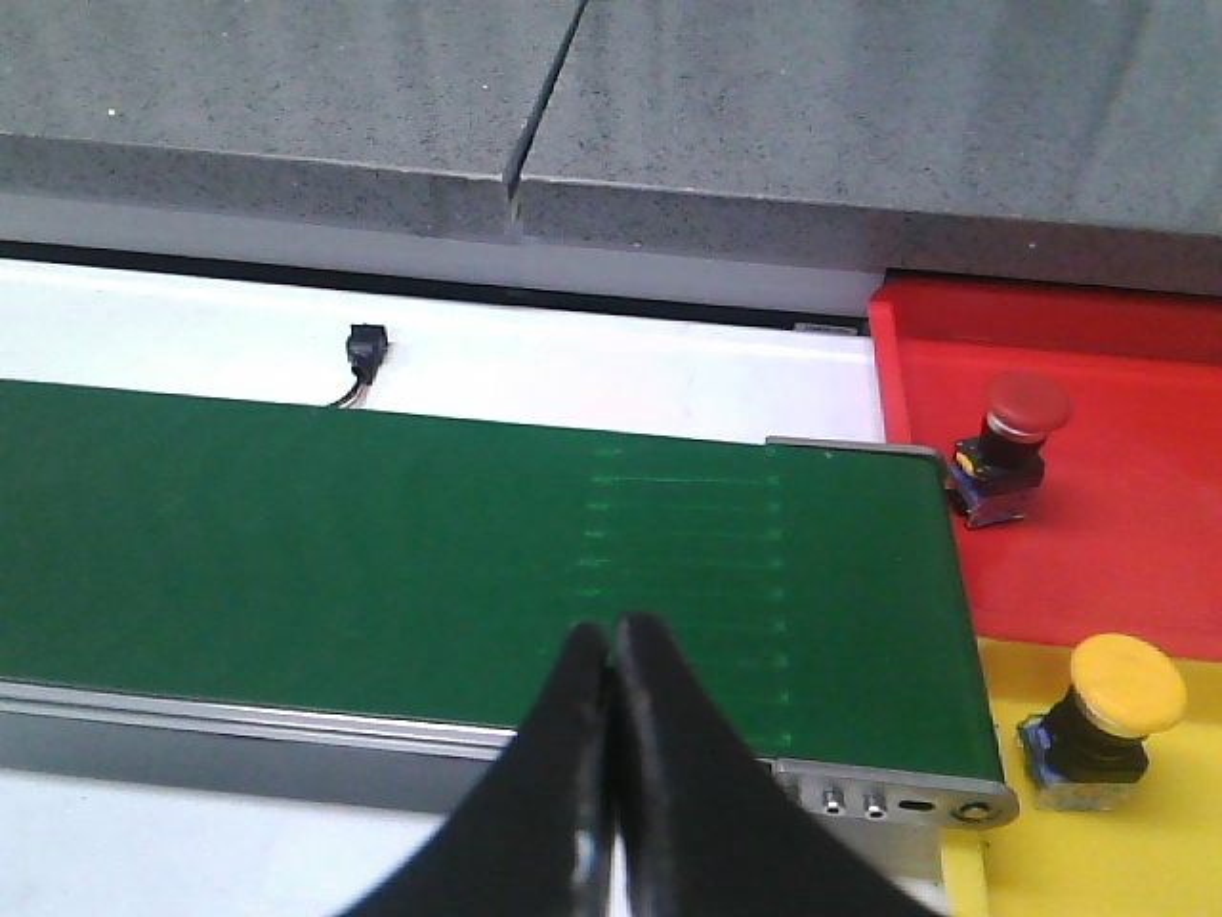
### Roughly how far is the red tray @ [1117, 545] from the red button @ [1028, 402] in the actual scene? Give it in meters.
About 0.101 meters.

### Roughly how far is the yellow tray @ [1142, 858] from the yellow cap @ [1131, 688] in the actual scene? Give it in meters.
About 0.084 meters.

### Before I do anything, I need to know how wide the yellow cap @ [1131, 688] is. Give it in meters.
0.037 meters or so.

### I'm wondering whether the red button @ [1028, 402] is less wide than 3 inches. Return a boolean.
True

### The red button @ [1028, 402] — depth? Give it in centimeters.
Roughly 43.1 centimeters.

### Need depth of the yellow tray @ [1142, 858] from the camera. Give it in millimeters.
Depth: 363 millimeters.

